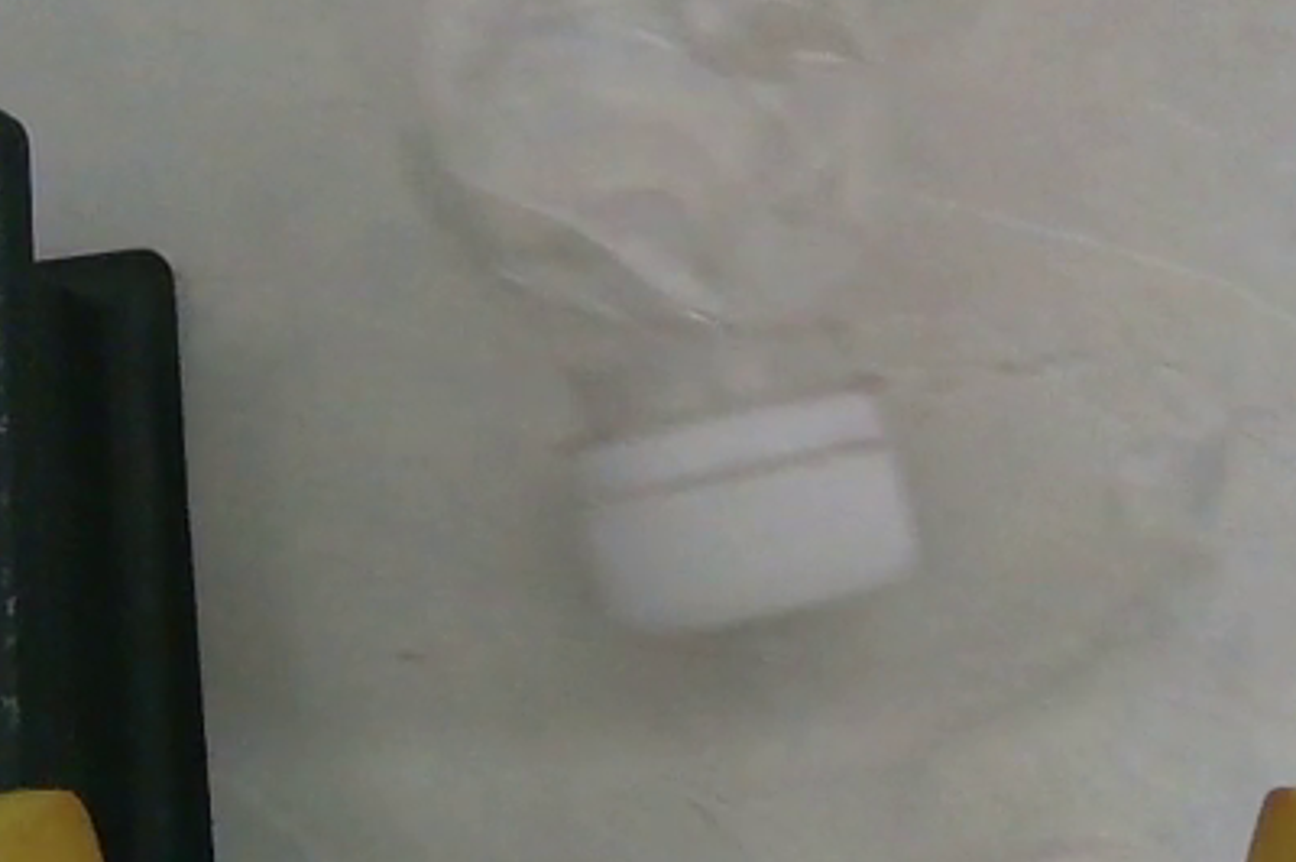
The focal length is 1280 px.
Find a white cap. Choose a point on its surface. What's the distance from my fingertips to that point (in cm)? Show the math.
Where the fingertips would meet: at (669, 861), depth ≈ 9.3 cm
White cap: at (753, 513), depth ≈ 11.3 cm
Forward = object depth − fingertip depth = 11.3 − 9.3 = 2.0 cm
Right of the fingertips ≈ 0.8 cm
Down from the fingertips ≈ -2.3 cm
Distance = √(forward² + right² + down²) = √(2.0² + 0.8² + (-2.3)²) = 3.2 cm
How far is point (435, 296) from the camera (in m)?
0.150
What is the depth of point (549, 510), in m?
0.145
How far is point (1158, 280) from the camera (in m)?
0.153
